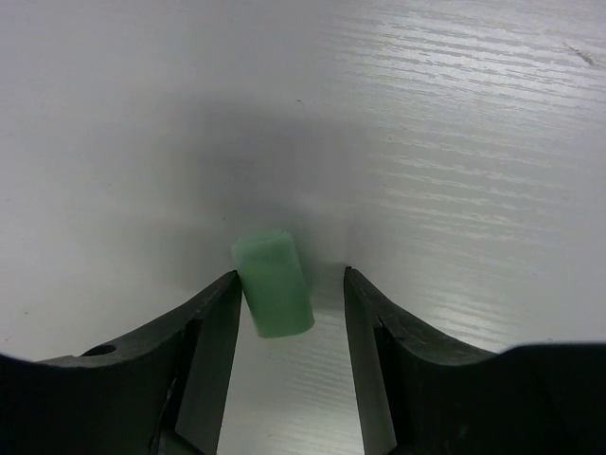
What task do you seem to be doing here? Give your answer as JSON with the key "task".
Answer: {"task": "picking up or placing a small green block"}
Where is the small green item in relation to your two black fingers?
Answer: Between their tips, by the left one
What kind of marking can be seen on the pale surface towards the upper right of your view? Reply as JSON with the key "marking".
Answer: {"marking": "thin, roughly parallel lines"}
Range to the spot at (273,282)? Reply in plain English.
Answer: The estimated depth of the spot at (273,282) from the camera is 0.15 m.
